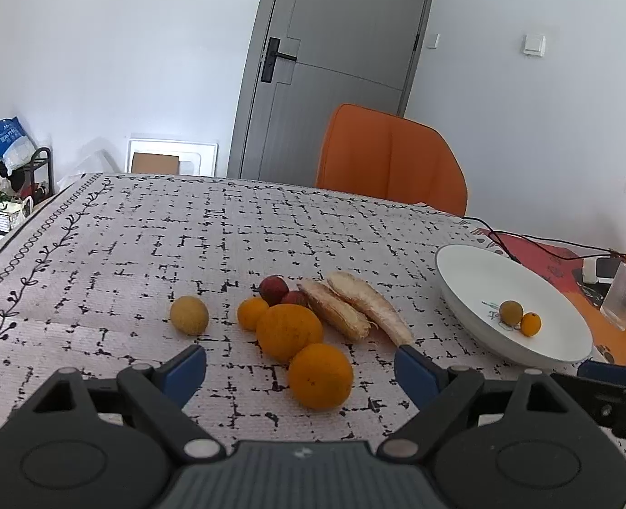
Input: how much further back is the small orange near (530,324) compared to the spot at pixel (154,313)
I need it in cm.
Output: Around 6.9 centimetres
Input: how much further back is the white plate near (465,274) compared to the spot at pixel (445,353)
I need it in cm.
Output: Around 10.5 centimetres
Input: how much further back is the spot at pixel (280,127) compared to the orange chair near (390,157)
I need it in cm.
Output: Around 77.3 centimetres
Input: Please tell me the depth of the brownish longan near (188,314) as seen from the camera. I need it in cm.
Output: Around 21.3 centimetres
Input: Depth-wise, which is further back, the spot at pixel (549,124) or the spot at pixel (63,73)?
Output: The spot at pixel (63,73)
